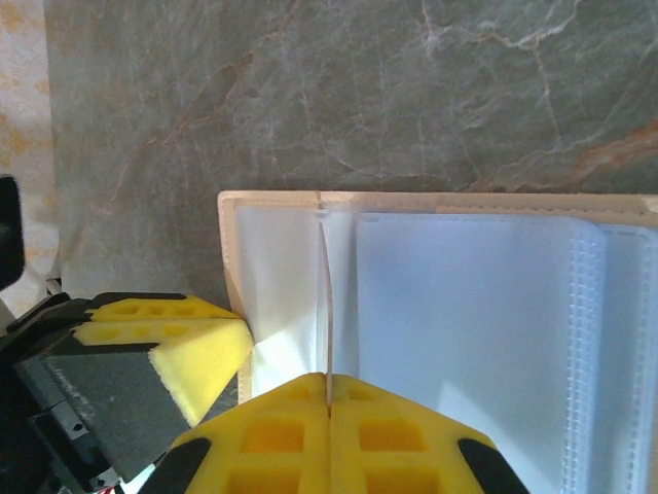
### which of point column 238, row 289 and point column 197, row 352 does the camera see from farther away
Point column 238, row 289.

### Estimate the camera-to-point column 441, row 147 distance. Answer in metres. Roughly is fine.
About 0.10 m.

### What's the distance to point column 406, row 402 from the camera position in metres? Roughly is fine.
About 0.08 m.

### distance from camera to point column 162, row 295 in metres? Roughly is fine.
About 0.18 m.

